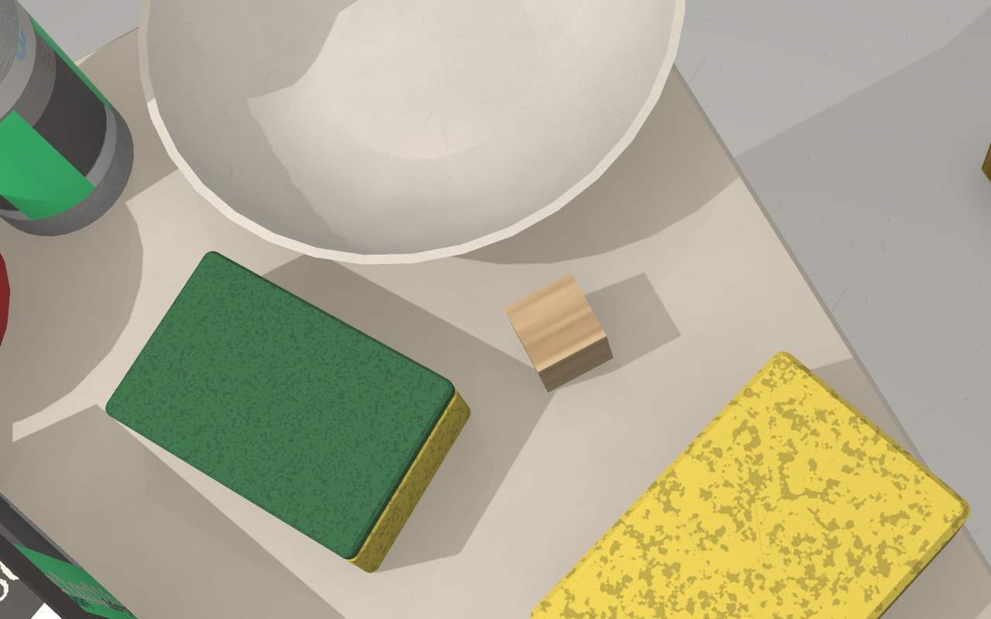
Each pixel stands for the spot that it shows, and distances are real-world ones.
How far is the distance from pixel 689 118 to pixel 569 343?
0.09m

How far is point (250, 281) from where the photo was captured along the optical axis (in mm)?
452

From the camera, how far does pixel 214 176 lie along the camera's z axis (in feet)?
1.52

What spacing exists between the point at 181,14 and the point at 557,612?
231 mm

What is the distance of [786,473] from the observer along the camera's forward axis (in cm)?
40.9

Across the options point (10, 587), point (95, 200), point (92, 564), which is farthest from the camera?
point (95, 200)

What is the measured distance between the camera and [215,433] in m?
0.44

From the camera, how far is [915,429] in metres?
1.11

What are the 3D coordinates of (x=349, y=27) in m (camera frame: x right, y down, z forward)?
(-0.050, -0.096, 0.508)

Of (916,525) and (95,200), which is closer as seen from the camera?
(916,525)

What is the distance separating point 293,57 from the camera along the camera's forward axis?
50.7cm

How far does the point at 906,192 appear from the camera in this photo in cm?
117.0

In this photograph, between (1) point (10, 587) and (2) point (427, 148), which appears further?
(2) point (427, 148)

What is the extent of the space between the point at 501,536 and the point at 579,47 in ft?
0.53

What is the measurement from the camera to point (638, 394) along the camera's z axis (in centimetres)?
45.5

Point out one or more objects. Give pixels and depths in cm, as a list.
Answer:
- block (559, 332): 44.1 cm

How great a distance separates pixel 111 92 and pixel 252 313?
0.12 metres

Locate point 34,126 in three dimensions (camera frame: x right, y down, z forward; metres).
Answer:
(-0.139, -0.055, 0.449)
